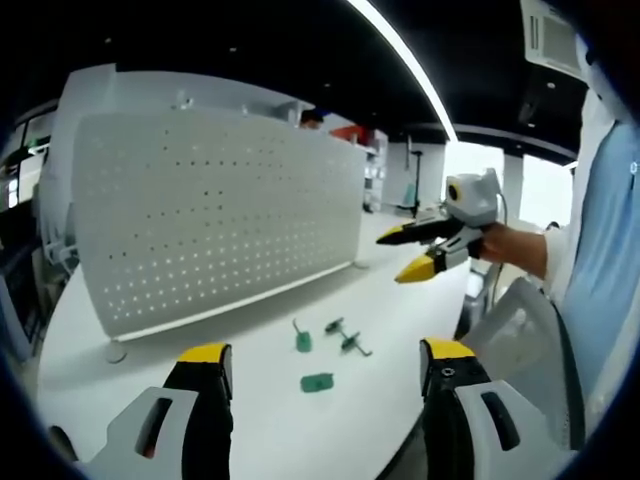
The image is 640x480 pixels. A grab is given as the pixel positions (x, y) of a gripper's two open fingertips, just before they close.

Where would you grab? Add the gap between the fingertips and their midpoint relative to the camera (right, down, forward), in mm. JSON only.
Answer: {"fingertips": [[326, 319], [344, 334]], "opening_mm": 52, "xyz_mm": [22, 149, 365]}

